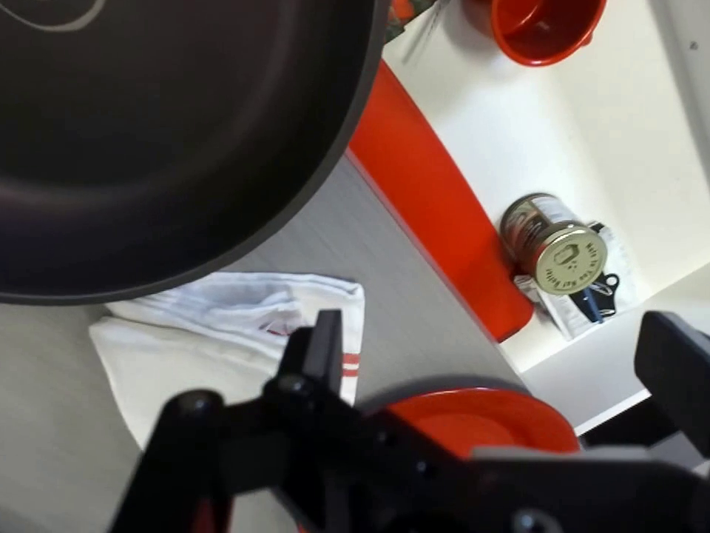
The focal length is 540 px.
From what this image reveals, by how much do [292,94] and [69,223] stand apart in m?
0.14

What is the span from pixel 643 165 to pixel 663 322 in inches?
18.95

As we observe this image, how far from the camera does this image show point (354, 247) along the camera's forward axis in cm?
35.3

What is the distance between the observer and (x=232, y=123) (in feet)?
0.96

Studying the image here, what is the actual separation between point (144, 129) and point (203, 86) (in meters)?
0.04

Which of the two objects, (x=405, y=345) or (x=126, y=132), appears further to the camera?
(x=405, y=345)

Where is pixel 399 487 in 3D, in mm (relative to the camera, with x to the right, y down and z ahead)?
(7, 34, 82)

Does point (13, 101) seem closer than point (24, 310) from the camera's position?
Yes

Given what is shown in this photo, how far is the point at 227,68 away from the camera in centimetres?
28.1

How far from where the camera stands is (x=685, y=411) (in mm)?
132

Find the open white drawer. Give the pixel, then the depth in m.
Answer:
(614, 125), 0.528 m

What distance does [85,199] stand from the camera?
304 mm

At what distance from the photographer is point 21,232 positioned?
11.75 inches

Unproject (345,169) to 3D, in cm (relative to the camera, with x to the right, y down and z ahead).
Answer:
(-0.5, -5.8, 32.5)

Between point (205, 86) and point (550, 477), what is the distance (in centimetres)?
25.8

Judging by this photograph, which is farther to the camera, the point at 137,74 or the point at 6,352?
the point at 6,352

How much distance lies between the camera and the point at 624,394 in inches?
21.94

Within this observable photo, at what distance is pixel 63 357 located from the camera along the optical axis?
37.5 cm
